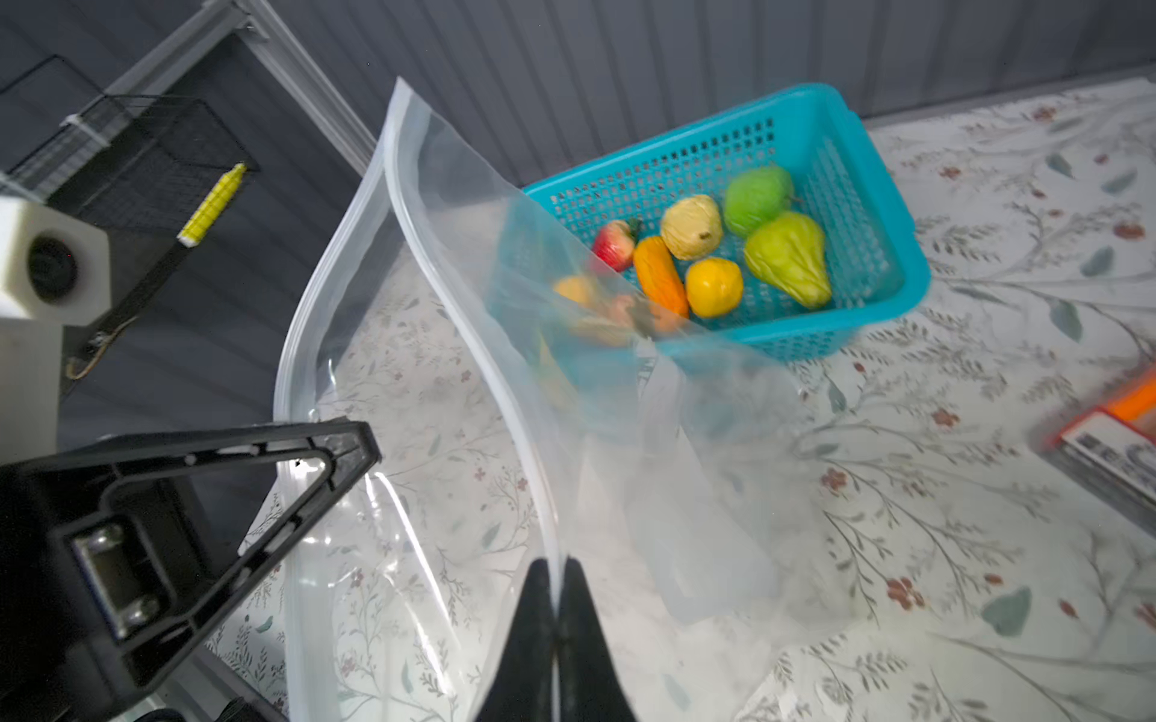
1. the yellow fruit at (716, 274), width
5.4 centimeters
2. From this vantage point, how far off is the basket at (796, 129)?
40.6 centimeters
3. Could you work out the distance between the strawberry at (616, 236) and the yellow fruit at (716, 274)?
13.5 centimeters
